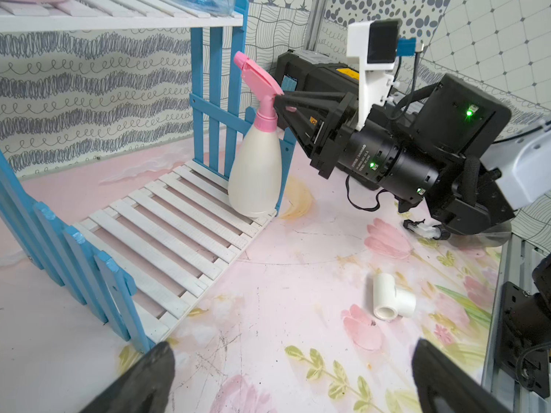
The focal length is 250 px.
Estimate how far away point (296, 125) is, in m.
0.31
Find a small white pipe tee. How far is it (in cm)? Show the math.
Pixel: (394, 300)
Edges: (373, 296), (415, 296)
Span in the image = 415 - 373 = 42 px
Physical span ≈ 6.4 cm
Distance from the camera = focal length × physical span / span in the image = 250 × 6.4 / 42 = 38.1 cm
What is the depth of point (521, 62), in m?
0.52
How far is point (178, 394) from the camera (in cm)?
26.5
